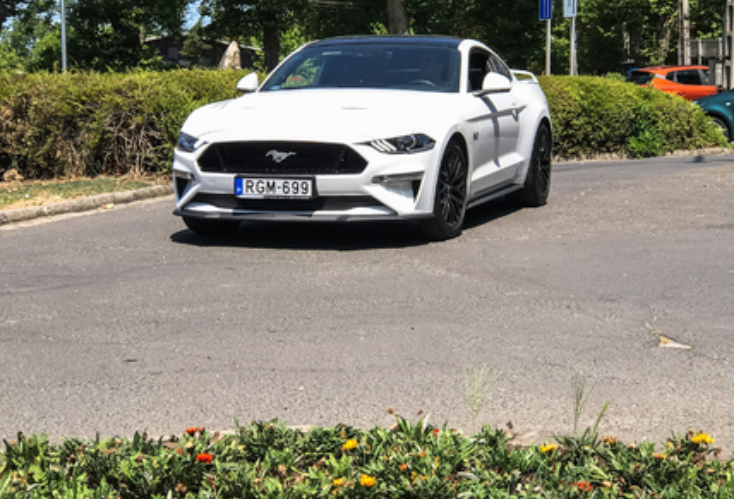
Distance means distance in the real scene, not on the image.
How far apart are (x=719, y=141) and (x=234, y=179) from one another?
13603 millimetres

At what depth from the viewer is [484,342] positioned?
6.17 meters

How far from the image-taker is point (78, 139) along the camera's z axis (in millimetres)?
14077

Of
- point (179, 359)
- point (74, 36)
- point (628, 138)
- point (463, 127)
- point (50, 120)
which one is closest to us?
point (179, 359)

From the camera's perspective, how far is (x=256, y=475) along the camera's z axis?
3806 mm

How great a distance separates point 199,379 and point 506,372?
133 cm

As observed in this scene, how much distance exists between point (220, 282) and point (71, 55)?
34386 mm

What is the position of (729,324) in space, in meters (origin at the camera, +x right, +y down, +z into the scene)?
(1.90, 0.39, 6.60)

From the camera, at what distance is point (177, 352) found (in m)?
5.94

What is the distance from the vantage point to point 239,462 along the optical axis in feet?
12.9

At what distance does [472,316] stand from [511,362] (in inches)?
43.4

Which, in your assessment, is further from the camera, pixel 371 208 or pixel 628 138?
pixel 628 138

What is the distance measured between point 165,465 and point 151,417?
3.25ft

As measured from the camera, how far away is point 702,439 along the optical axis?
4.15 meters

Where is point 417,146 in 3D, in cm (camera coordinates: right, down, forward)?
(36, -73, 891)

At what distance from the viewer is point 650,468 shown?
12.7 feet

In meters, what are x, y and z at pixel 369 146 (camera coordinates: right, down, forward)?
(0.02, -0.72, 8.73)

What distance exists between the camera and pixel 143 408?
4.94 m

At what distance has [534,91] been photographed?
11873 millimetres

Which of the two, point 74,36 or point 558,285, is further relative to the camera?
point 74,36

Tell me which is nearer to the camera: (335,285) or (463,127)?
(335,285)

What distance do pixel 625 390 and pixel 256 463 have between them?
6.36ft

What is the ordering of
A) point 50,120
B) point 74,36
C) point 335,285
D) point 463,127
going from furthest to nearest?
point 74,36, point 50,120, point 463,127, point 335,285
